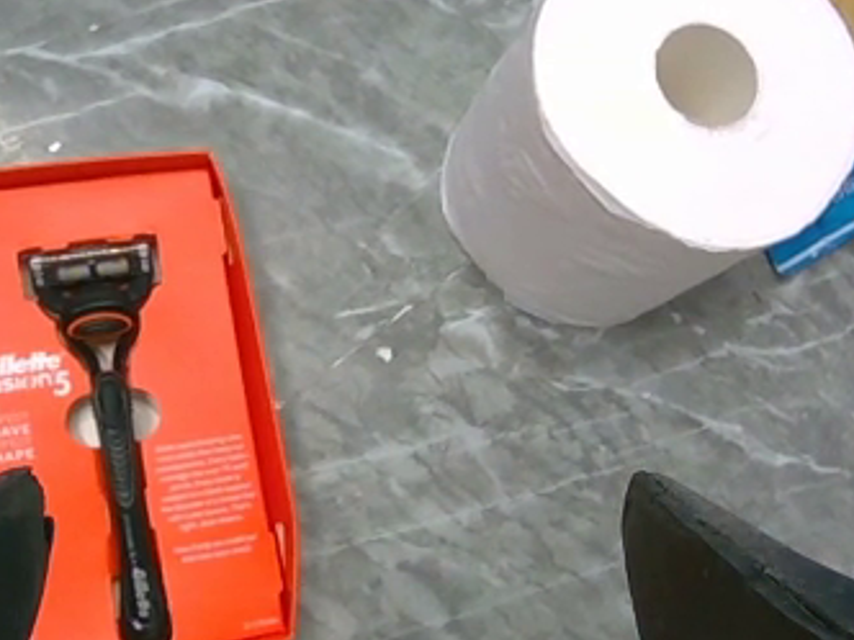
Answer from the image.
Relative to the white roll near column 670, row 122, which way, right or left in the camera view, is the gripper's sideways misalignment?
left
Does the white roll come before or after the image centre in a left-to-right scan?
after
